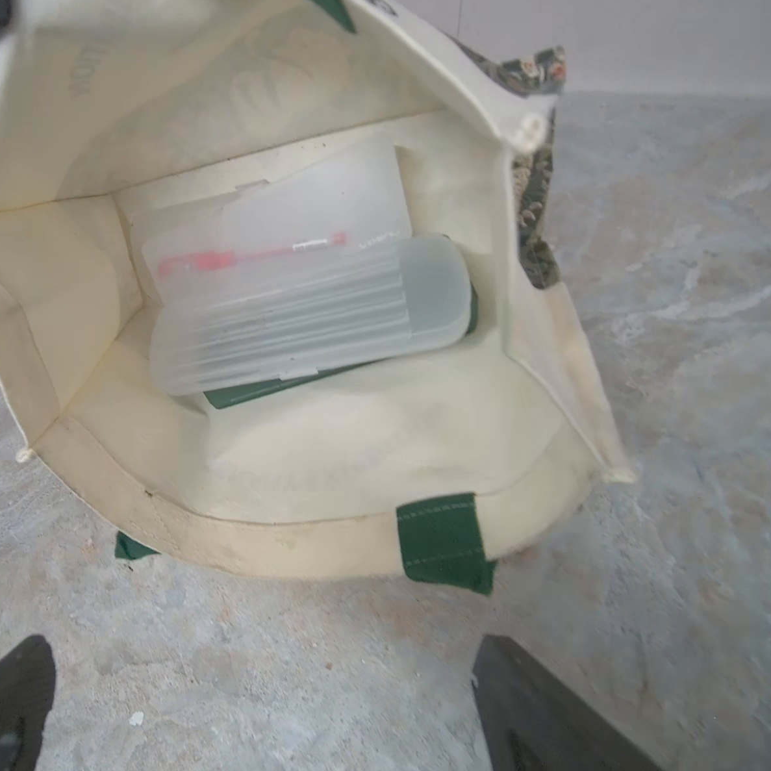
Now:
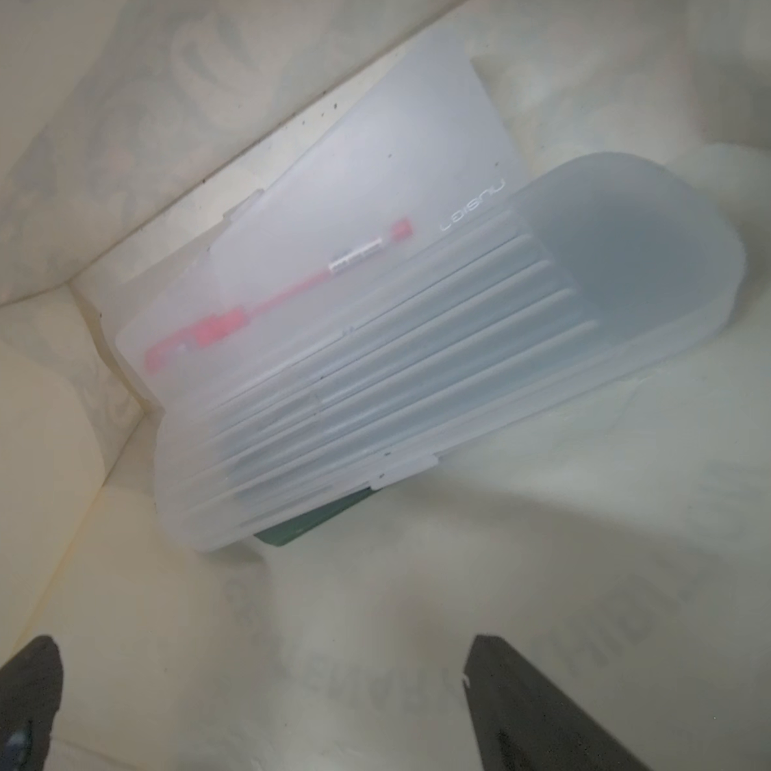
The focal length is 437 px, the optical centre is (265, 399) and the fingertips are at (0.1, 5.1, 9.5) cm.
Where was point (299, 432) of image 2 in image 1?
[248, 339]
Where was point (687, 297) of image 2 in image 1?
[448, 321]
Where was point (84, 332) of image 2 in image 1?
[120, 233]
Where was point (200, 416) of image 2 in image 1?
[189, 314]
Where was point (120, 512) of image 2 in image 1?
[123, 361]
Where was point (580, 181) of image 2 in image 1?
[427, 248]
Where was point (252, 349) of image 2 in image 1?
[232, 282]
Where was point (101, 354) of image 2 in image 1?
[129, 253]
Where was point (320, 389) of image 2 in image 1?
[266, 317]
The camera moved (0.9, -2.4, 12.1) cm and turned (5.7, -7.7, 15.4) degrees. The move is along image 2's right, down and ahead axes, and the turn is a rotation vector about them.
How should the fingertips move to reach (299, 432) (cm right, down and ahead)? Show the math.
Match in image 1: (248, 339)
Lens distortion: small, but non-square pixels can throw off triangulation
Estimated depth ~ 17.8 cm
Right of the camera = (x - centre x) * depth / focal length = (299 - 265) * 17.8 / 437 = 1.4 cm
Down from the camera = (y - centre y) * depth / focal length = (432 - 399) * 17.8 / 437 = 1.3 cm
Offset = (right, down, depth) - fingertips = (1.4, 1.3, 17.8) - (0.1, 5.1, 9.5) = (1.3, -3.8, 8.3) cm
Between the fingers? no
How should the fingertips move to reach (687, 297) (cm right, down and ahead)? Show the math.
Match in image 1: (448, 321)
Lens distortion: small
Corrected for the turn = (448, 321) rotated by (-5.7, 7.7, -15.4) degrees = (493, 305)
Shift in x = 493 - 687 = -194 px
Pixels from centre = 493 - 265 = 228 px
Depth = (focal length * move right - pixels from centre * move ahead) / shift = (437 * 0.9 - 228 * 12.1) / (-194) = (393.3 - 2758.8) / (-194) = -2365.5 / (-194) = 12.2 cm
Right of the camera = (x - centre x) * depth / focal length = (687 - 265) * 12.2 / 437 = 11.8 cm
Down from the camera = (y - centre y) * depth / focal length = (297 - 399) * 12.2 / 437 = -2.8 cm
Offset = (right, down, depth) - fingertips = (11.8, -2.8, 12.2) - (0.1, 5.1, 9.5) = (11.7, -7.9, 2.7) cm
Between the fingers? no
